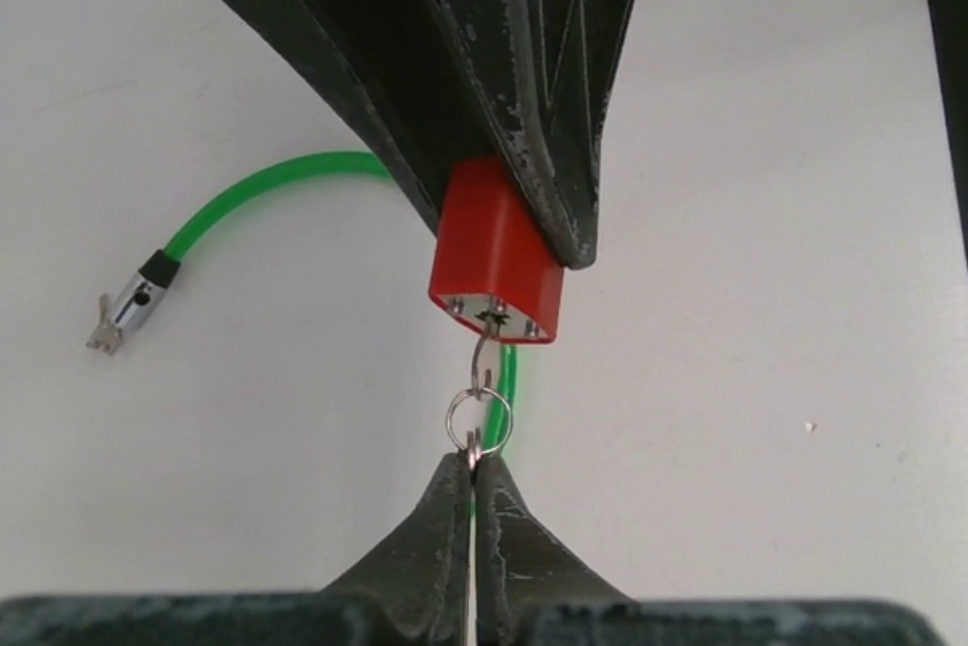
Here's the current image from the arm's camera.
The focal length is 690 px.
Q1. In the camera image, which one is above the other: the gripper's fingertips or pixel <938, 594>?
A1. The gripper's fingertips.

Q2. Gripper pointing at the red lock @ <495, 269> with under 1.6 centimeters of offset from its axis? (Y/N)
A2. N.

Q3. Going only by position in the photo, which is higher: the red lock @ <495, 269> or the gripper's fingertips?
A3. The red lock @ <495, 269>.

